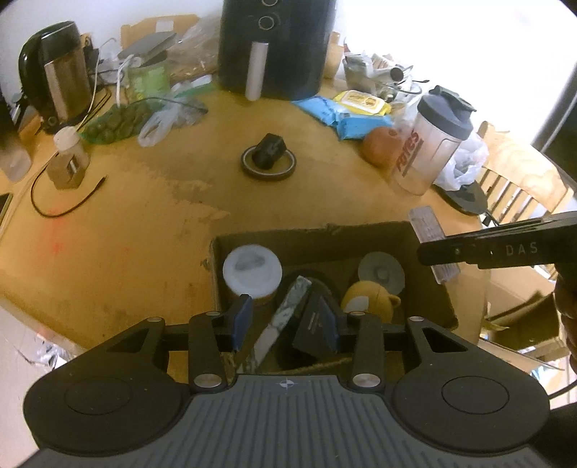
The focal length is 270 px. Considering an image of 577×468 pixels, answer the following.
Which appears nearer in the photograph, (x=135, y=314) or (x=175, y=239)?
(x=135, y=314)

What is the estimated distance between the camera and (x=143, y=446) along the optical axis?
36mm

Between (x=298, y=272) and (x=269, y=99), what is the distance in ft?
1.463

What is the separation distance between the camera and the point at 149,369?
0.061 m

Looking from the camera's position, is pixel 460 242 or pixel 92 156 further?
pixel 92 156

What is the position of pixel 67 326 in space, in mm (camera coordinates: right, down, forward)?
(-261, 103, 228)

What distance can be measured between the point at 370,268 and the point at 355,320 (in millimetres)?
196

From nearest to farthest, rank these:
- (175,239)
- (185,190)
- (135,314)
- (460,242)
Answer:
(460,242) → (135,314) → (175,239) → (185,190)

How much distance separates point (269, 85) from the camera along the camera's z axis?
530 mm

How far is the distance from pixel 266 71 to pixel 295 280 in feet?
1.539

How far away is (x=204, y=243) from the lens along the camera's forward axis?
32.4 centimetres

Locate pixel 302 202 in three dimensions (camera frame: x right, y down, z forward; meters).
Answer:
(0.024, -0.055, 0.386)

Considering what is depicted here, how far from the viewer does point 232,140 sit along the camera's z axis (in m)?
0.448

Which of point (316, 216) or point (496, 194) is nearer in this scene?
point (316, 216)

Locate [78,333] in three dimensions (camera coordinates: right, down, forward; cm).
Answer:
(-24.2, 10.9, 22.8)

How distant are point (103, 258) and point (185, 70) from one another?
1.798ft

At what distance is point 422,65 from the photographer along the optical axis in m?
0.605

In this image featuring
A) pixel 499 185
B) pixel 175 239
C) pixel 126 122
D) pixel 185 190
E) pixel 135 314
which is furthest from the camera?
pixel 499 185

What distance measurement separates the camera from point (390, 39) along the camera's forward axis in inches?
23.48

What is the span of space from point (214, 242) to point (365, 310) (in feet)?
0.498

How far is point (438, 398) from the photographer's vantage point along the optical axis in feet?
0.148

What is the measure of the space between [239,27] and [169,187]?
1.210 feet

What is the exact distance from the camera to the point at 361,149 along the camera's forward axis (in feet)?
1.535
